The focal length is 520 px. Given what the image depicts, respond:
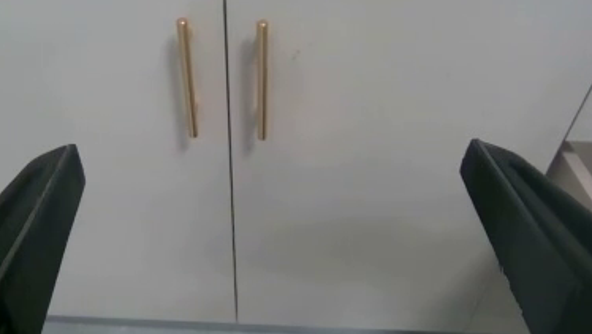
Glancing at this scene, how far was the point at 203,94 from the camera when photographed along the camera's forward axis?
1.979 feet

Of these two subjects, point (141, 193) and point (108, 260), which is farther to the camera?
point (108, 260)

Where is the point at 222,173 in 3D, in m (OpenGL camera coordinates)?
(-0.101, -0.008, -0.689)

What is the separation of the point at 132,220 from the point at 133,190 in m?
0.06

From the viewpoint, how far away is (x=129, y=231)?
2.509 feet

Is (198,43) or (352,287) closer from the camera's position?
(198,43)

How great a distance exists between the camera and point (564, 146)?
2.307ft

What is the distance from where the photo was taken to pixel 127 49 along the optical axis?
1.837 ft

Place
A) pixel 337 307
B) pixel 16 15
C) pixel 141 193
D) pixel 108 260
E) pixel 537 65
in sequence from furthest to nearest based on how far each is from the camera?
pixel 337 307, pixel 108 260, pixel 141 193, pixel 537 65, pixel 16 15

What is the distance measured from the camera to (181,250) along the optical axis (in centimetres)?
79.7

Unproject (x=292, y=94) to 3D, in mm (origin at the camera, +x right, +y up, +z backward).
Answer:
(-7, 85, -608)

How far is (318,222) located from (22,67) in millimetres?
441

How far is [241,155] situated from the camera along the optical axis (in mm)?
670

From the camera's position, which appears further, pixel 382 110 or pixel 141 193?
pixel 141 193

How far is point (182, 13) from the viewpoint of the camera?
53.4 centimetres

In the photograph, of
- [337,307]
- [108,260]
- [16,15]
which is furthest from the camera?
[337,307]

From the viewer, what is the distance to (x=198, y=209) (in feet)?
2.42

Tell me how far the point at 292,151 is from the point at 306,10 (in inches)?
7.50

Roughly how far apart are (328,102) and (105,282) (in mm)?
511

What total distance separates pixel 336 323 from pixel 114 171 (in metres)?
0.50

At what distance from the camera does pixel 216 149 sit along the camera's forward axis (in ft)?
2.17

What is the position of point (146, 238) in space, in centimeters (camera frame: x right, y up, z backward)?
(-23.2, -10.9, -77.5)

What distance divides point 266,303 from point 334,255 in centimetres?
17.3
